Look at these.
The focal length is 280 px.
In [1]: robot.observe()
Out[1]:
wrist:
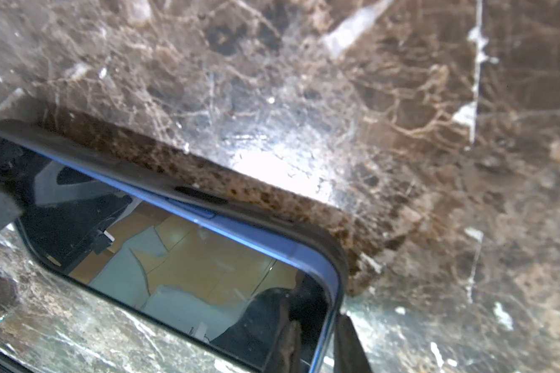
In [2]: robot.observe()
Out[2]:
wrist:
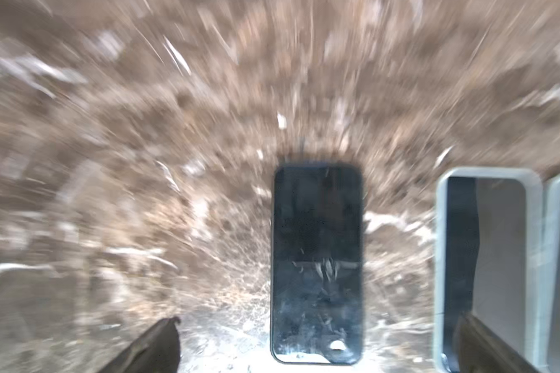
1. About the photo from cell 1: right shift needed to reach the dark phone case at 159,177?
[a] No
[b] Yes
[a]
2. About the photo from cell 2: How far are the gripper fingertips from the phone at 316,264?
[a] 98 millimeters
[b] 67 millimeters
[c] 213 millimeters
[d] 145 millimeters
[d]
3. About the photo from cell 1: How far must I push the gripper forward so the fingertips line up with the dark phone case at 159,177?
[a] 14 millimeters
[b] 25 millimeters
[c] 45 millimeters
[b]
